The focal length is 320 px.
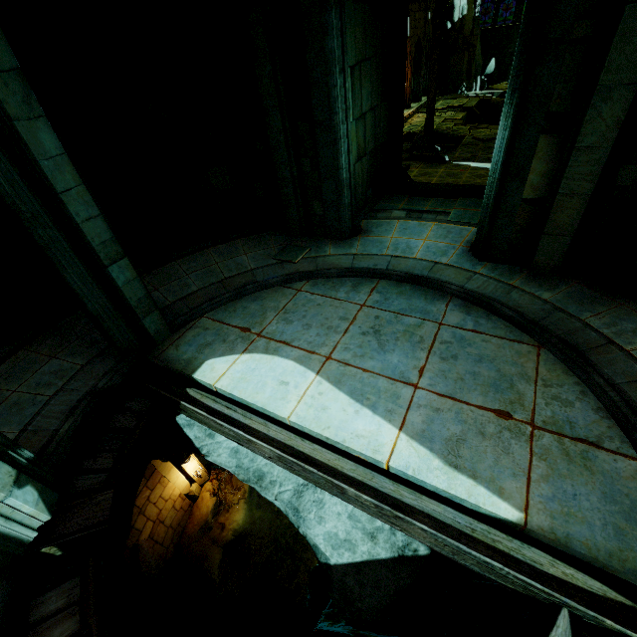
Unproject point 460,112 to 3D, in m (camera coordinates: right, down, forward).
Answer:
(11.64, -16.87, 26.14)

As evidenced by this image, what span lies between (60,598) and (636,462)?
7.40m

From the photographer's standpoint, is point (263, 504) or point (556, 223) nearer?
point (556, 223)

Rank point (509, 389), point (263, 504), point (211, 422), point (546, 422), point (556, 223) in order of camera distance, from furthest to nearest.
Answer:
point (263, 504)
point (556, 223)
point (211, 422)
point (509, 389)
point (546, 422)

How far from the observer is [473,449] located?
430 centimetres

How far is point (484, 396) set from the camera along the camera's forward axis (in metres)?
4.86

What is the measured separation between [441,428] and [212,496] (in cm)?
1194

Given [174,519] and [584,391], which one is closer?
[584,391]

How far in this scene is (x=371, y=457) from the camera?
439 cm

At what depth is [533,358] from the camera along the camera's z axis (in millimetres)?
5266

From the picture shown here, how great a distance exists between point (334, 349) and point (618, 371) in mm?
4396

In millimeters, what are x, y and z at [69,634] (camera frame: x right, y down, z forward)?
(-2934, 3719, 3748)

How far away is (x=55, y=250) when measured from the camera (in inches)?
193

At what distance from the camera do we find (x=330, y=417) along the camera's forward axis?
16.1ft

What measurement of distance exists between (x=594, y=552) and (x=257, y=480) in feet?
16.8

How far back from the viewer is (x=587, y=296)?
20.1 feet

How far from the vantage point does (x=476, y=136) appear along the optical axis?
19812 mm

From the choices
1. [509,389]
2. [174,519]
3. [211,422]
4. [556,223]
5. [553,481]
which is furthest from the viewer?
[174,519]

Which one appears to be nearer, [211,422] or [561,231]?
[211,422]

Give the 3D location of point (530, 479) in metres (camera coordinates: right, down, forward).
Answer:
(2.62, 1.99, 3.94)

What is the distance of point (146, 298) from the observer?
6125 millimetres

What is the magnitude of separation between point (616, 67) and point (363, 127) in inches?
215

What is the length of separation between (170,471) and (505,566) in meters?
11.2
